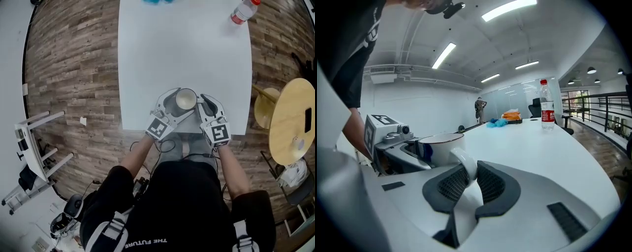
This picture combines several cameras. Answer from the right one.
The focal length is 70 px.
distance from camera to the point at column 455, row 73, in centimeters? 317.5 centimeters.
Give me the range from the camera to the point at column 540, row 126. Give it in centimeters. 33.9 centimeters.
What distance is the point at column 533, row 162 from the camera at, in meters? 0.136 meters.
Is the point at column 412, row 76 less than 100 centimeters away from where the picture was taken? No.
